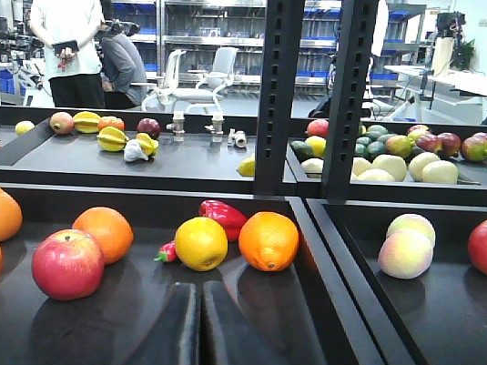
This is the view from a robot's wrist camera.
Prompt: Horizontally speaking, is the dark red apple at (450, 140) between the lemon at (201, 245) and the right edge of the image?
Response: yes

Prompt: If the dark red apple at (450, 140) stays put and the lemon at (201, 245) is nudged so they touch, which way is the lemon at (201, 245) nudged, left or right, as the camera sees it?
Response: right

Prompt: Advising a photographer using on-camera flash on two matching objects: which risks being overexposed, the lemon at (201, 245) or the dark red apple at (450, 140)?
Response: the lemon

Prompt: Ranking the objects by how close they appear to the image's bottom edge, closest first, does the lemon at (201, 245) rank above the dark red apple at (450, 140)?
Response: yes

